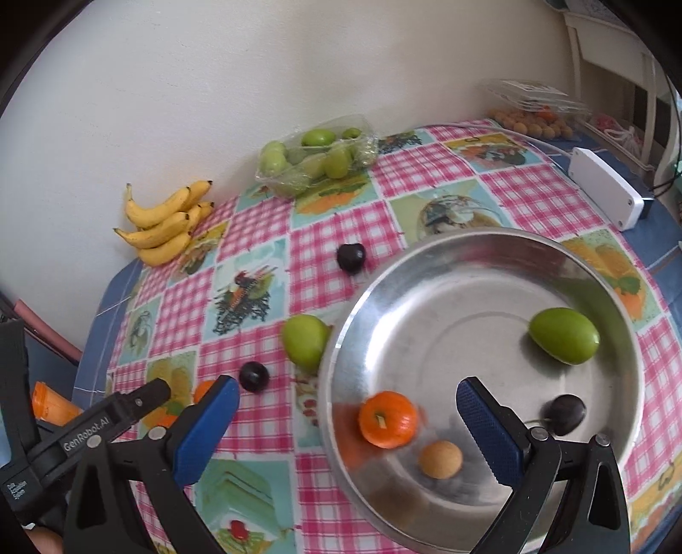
Operator: How far back from the lens is the green mango at column 563, row 336?
Robot: 0.126 m.
Operator: What depth does the camera see the steel plate at column 469, row 255 at?
Robot: 0.195 m.
Operator: How far from the camera would you say the small tan fruit at column 439, row 460 is?
Robot: 0.126 m.
Operator: From the camera's point of view, is point column 518, row 274 more than 0.4 m away? (yes/no)
Robot: No.
Operator: For this image, determine the depth of point column 375, row 454.
Robot: 0.151 m.
